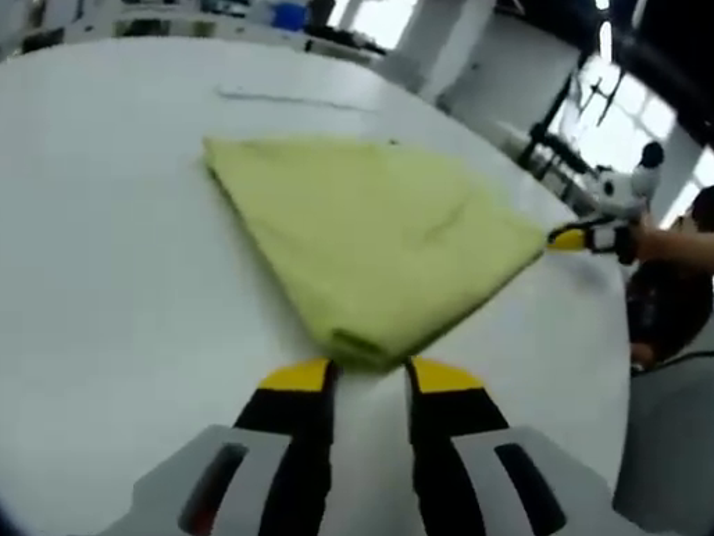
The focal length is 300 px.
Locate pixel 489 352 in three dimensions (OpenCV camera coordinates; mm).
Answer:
(84, 56, 170)

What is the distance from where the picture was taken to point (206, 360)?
10.8cm

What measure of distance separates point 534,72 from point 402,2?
2.57m

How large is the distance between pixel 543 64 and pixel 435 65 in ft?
5.89

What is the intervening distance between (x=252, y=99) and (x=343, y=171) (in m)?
0.20

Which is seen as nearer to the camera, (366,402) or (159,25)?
(366,402)

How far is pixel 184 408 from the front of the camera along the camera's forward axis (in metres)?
0.09

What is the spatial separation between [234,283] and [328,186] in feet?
0.39

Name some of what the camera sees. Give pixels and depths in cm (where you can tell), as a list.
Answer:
- white table (49,258)
- yellow-green garment (377,231): 20.8 cm

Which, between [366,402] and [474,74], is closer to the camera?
[366,402]

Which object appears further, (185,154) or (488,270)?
(488,270)

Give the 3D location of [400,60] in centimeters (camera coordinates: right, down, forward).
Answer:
(37.7, -181.7, 210.9)

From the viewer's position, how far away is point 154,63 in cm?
33.1

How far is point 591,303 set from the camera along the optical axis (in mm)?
284

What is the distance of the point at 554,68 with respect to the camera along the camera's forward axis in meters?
2.90

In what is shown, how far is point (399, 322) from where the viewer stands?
0.504ft

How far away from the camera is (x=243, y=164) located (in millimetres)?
200

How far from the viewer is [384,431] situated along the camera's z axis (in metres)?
0.12
